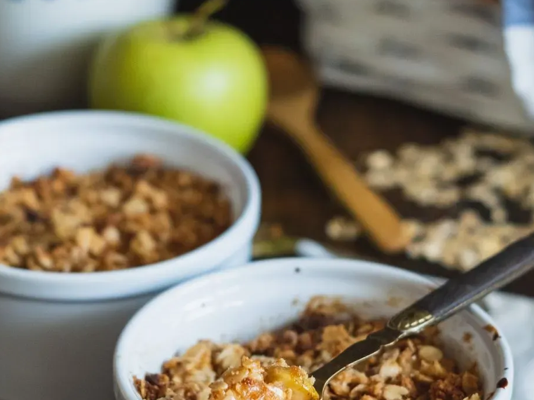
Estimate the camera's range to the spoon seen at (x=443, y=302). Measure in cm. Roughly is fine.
41 centimeters.
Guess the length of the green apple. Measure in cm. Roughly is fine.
7 centimeters.
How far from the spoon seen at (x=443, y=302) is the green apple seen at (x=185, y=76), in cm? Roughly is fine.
17 centimeters.
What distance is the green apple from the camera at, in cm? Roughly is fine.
53 centimeters.
